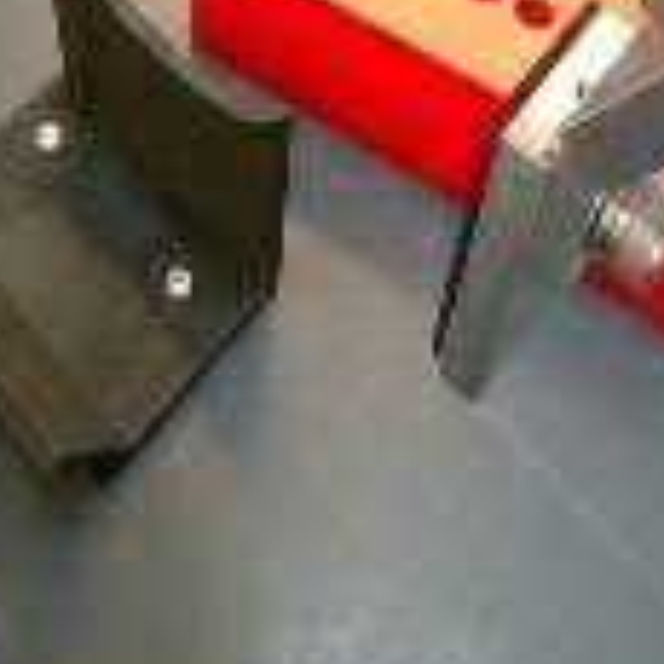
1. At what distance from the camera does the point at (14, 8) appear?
It's roughly 39.0 centimeters from the lens.
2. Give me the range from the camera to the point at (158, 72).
31.5 centimeters.
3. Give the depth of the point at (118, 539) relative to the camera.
It's 29.7 centimeters away.
